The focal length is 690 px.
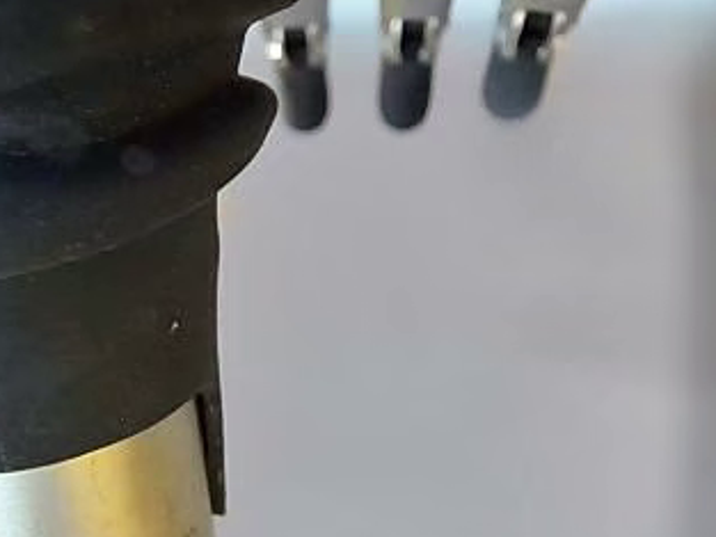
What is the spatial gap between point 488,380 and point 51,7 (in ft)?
1.469

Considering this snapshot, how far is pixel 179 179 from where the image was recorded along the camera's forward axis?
65mm

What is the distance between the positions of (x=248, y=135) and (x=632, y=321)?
0.398 meters

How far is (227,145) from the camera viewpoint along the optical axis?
6.9 cm

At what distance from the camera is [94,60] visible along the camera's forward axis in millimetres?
55

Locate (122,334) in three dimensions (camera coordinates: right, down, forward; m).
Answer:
(-0.025, 0.007, 0.073)

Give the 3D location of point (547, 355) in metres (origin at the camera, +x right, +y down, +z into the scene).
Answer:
(0.119, 0.054, 0.454)

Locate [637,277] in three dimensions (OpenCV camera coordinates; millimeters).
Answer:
(166, 5, 427)

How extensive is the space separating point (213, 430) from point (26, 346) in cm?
3.2

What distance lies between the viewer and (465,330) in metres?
0.482

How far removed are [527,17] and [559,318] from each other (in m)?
0.319

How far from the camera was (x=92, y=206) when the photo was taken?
6.0 cm

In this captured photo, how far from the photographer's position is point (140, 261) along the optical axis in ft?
0.231

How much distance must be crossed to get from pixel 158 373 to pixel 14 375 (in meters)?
0.015

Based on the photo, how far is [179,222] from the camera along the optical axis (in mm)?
72

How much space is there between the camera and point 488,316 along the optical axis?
1.553 ft

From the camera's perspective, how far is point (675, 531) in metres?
0.418
